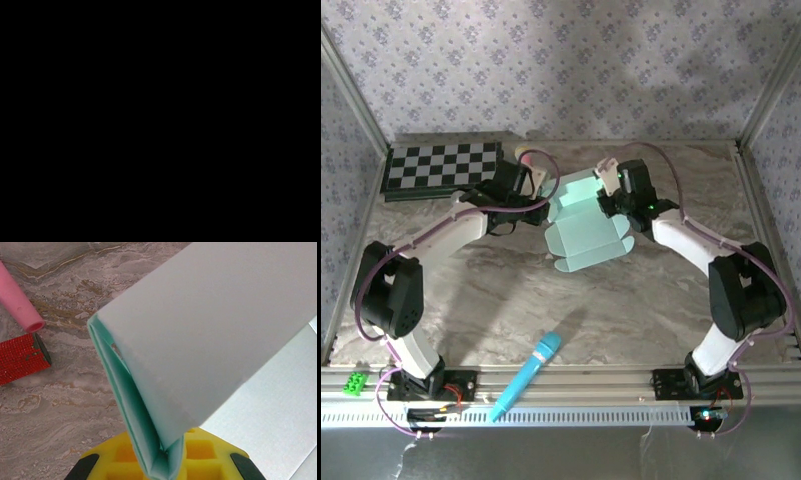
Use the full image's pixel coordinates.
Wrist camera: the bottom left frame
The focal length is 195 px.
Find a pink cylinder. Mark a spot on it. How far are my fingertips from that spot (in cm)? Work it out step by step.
Where the fingertips would meet: at (163, 434), depth ~ 9.3 cm
Pink cylinder: at (20, 301), depth ~ 20.4 cm
Forward = object depth - fingertip depth = 20.4 - 9.3 = 11.1 cm
Right of the fingertips ~ -15.1 cm
Down from the fingertips ~ -9.8 cm
Total distance = sqrt(forward**2 + right**2 + down**2) = sqrt(11.1**2 + (-15.1)**2 + (-9.8)**2) = 21.1 cm
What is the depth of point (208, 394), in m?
0.060
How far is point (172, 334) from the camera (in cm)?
6.6
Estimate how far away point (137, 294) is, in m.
0.070
